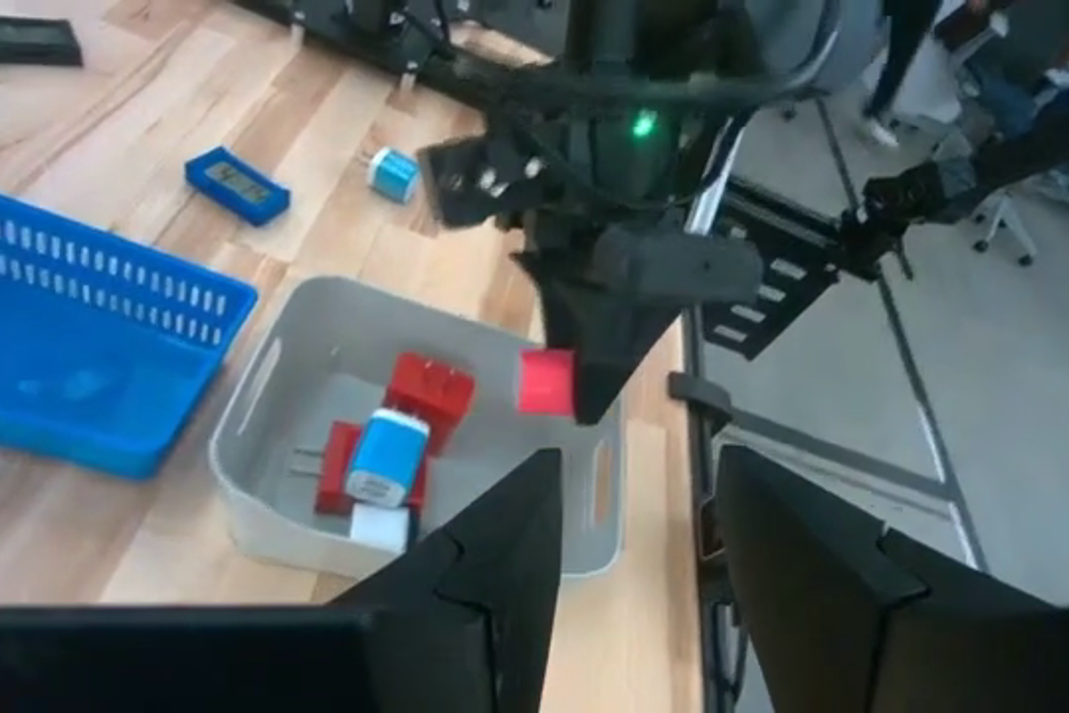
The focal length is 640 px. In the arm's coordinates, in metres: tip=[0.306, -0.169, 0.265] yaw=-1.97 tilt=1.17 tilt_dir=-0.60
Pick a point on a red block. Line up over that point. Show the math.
Red block: pixel (424, 389)
Where the gripper would land: below the image
Offset right in the image: about -0.019 m
Offset up in the image: about 0.180 m
Image right, in the arm's axes = (cos(yaw), sin(yaw)) = (cos(-1.97), sin(-1.97)) = (-0.389, -0.921)
Image up, in the arm's axes = (-sin(yaw), cos(yaw)) = (0.921, -0.389)
Move = offset right * image right + offset up * image up = -0.019 * (-0.389, -0.921) + 0.180 * (0.921, -0.389) = (0.173, -0.053) m
Goal = tip + move = (0.306, -0.169) + (0.173, -0.053) = (0.479, -0.222) m
Distance to move = sqrt(0.173^2 + (-0.053)^2) = 0.181 m
Already lined up (within 0.02 m)? 0.181 >= 0.02, so no
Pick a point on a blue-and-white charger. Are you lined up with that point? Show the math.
Blue-and-white charger: pixel (383, 460)
Where the gripper would land: below the image
Offset right in the image: about -0.031 m
Offset up in the image: about 0.127 m
Image right, in the arm's axes = (cos(yaw), sin(yaw)) = (cos(-1.97), sin(-1.97)) = (-0.389, -0.921)
Image up, in the arm's axes = (-sin(yaw), cos(yaw)) = (0.921, -0.389)
Move = offset right * image right + offset up * image up = -0.031 * (-0.389, -0.921) + 0.127 * (0.921, -0.389) = (0.129, -0.021) m
Goal = tip + move = (0.306, -0.169) + (0.129, -0.021) = (0.435, -0.190) m
Distance to move = sqrt(0.129^2 + (-0.021)^2) = 0.131 m
Lined up (within 0.02 m)? 0.131 >= 0.02, so no
